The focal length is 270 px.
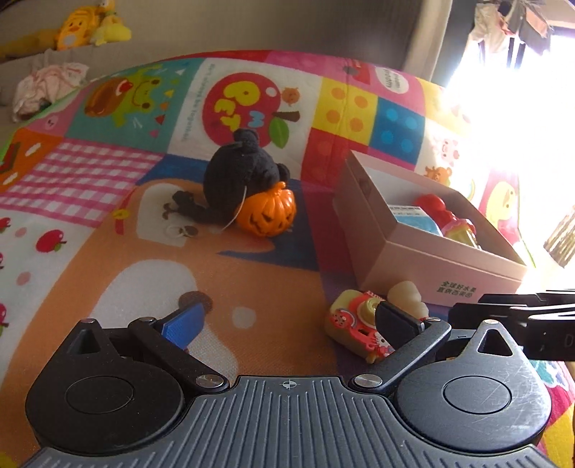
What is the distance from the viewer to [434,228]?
233mm

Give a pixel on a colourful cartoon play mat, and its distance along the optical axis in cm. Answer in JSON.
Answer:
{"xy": [108, 223], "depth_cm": 19.7}

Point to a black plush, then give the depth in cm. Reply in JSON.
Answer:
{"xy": [241, 176], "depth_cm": 21.6}

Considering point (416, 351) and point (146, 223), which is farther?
point (146, 223)

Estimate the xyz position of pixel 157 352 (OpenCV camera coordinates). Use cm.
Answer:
(-4.0, 3.5, 7.1)

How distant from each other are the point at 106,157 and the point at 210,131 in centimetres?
15.5

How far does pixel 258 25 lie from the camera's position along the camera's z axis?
90.0 centimetres

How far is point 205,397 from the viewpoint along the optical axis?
0.05 meters

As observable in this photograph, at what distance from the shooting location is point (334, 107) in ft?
1.26

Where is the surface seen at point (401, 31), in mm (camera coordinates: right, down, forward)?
(325, -592, 551)

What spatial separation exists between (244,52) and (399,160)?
329 mm

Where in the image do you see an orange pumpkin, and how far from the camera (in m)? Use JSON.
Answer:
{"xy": [268, 212], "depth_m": 0.222}

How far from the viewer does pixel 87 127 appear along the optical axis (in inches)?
12.15

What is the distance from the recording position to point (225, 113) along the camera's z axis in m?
0.36

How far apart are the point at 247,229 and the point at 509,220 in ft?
2.09

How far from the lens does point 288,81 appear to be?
1.212 feet

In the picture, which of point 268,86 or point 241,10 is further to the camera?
point 241,10

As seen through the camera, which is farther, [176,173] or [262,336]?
[176,173]

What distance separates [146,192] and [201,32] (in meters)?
1.09

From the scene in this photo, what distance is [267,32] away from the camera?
0.93m

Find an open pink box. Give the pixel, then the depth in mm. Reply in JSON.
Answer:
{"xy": [424, 259], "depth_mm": 193}
